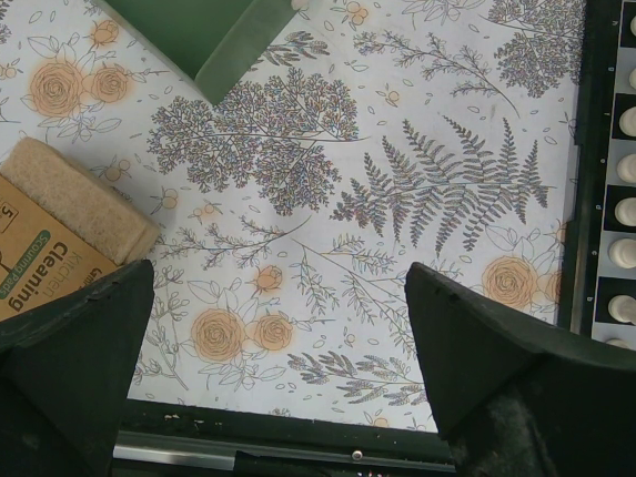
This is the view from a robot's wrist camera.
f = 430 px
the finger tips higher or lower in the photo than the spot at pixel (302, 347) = higher
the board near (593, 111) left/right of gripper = right
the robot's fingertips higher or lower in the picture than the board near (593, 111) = lower
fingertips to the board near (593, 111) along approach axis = 16.6 centimeters
